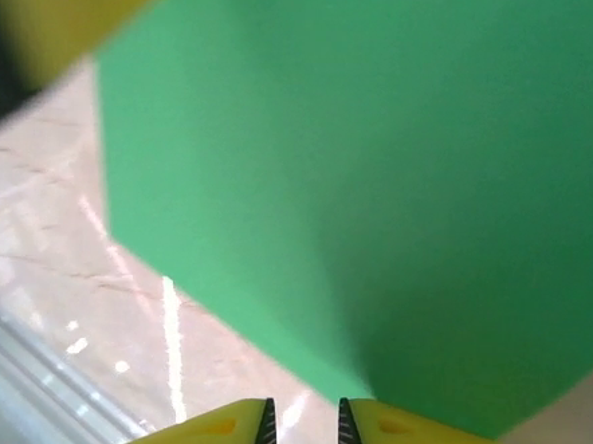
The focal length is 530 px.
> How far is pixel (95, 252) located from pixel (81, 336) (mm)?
~52 millimetres
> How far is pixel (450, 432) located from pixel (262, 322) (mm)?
~47 millimetres
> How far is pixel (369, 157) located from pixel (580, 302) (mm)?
~33 millimetres
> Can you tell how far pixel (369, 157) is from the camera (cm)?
It's roughly 7.4 centimetres from the lens.
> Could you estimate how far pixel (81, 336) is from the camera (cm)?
Roughly 17.9 centimetres.
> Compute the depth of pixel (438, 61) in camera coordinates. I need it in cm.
Looks like 6.1 centimetres.
